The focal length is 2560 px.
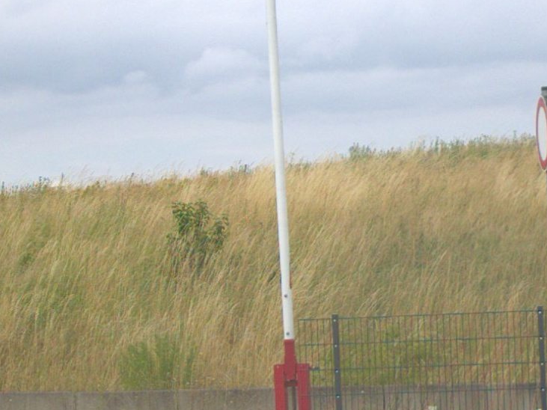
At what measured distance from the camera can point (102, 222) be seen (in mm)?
35633

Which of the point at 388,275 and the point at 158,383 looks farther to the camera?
the point at 388,275

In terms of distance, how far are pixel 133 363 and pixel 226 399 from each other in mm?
3733

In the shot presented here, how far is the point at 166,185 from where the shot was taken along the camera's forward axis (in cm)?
3841

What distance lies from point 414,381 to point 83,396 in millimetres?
3738

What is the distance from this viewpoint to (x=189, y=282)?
30.4 m

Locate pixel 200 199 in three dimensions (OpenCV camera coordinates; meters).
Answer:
(-1.13, -0.08, 39.48)

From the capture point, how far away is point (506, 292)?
32.1 metres

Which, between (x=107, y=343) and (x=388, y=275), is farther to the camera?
(x=388, y=275)

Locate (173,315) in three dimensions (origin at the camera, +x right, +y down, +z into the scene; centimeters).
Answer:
(-120, 130, 3049)

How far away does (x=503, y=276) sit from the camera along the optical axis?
3290 centimetres

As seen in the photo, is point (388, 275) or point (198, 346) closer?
point (198, 346)

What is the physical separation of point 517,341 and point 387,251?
2.58 metres

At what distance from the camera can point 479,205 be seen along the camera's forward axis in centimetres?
3729

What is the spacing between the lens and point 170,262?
33627 mm

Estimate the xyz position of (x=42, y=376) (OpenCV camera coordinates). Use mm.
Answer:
(-2584, 1908, 28550)

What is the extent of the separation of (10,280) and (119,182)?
889cm

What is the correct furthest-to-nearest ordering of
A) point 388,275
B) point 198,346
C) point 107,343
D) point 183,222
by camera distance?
point 183,222 → point 388,275 → point 107,343 → point 198,346

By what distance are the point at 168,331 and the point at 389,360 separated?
12.6 feet

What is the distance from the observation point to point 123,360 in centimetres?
2864

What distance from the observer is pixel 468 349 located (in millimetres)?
29634

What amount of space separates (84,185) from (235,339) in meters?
9.88

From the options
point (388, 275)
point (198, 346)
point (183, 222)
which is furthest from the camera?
point (183, 222)
